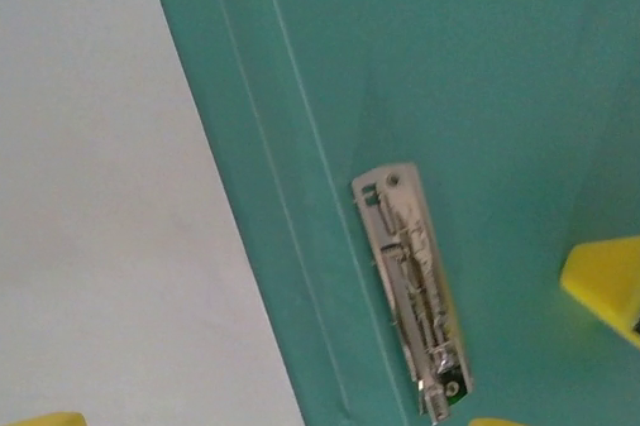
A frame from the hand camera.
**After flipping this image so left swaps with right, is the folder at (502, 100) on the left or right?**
left

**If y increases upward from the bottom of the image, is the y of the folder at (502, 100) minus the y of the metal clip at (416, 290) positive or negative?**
positive

